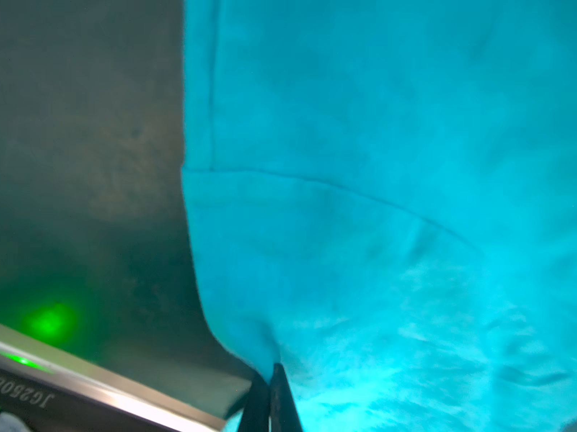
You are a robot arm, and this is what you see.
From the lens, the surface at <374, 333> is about 9.1 centimetres away.
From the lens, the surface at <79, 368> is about 8.2 centimetres away.
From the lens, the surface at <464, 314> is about 9.1 centimetres away.
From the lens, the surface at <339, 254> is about 7.6 centimetres away.
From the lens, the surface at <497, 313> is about 9.4 centimetres away.
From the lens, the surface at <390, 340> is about 9.3 centimetres away.
